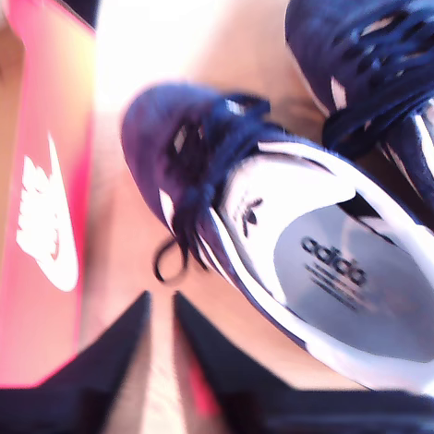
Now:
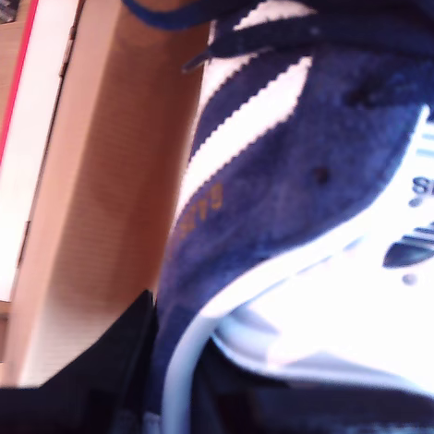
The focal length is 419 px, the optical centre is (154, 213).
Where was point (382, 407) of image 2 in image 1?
on the gripper
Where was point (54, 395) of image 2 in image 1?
on the gripper
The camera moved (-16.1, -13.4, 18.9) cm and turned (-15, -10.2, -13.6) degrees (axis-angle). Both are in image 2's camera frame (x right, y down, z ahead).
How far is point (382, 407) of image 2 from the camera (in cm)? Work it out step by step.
Same point in image 1: it moves with the camera, so can't triangulate
Estimated depth: about 5.4 cm
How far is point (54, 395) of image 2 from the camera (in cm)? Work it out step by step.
Same point in image 1: it moves with the camera, so can't triangulate
Estimated depth: about 5.7 cm
